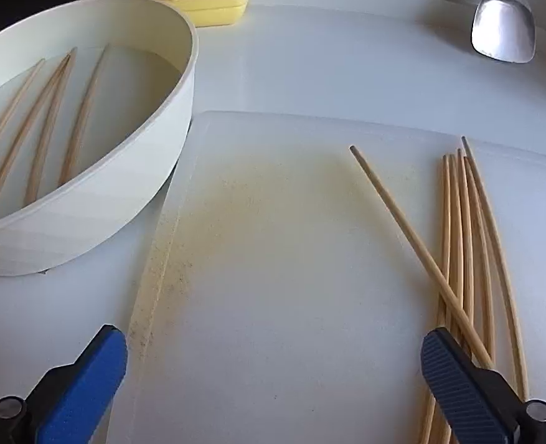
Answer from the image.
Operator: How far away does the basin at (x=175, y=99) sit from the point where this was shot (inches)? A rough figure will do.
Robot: around 8 inches
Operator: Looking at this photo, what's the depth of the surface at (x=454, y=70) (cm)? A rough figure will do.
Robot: around 37 centimetres
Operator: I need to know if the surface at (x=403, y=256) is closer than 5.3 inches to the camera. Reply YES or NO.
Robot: NO
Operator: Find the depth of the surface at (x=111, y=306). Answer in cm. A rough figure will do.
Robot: around 22 centimetres
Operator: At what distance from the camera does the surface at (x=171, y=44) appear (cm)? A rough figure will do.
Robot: around 30 centimetres
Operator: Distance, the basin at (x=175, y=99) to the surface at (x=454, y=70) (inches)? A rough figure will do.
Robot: around 13 inches
